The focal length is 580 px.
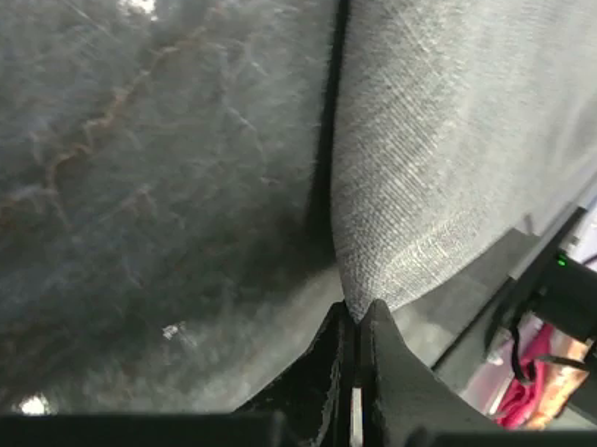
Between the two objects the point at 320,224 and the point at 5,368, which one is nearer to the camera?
the point at 5,368

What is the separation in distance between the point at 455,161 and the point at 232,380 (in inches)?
3.20

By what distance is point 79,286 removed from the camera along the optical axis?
8.8 cm

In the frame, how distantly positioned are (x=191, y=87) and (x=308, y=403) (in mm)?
48

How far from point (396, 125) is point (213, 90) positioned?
0.047 metres

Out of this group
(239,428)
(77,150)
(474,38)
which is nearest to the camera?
(239,428)

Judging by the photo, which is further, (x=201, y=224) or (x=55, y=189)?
(x=201, y=224)

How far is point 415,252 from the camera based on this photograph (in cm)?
15.3

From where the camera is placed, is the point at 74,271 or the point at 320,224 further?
the point at 320,224

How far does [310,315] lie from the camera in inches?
6.28

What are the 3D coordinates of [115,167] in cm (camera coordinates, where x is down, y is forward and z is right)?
(-0.8, 8.3, -2.5)

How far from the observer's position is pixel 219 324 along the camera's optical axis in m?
0.125

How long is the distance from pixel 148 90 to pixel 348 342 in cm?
5.9

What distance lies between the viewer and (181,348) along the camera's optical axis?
117 mm

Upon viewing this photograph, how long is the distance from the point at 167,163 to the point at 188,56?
1.6 cm

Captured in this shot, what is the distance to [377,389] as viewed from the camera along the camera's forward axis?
0.086 metres

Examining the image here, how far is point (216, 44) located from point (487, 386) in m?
0.604

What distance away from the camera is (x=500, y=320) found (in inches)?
17.48

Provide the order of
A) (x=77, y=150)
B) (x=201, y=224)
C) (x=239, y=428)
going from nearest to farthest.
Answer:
(x=239, y=428) → (x=77, y=150) → (x=201, y=224)

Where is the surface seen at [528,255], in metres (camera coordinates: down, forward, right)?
(0.025, 0.437, 0.182)

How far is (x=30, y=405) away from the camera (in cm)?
9.2

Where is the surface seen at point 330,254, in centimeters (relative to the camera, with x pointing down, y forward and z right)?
(0.8, 15.1, 0.9)

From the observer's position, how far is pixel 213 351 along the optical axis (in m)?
0.128
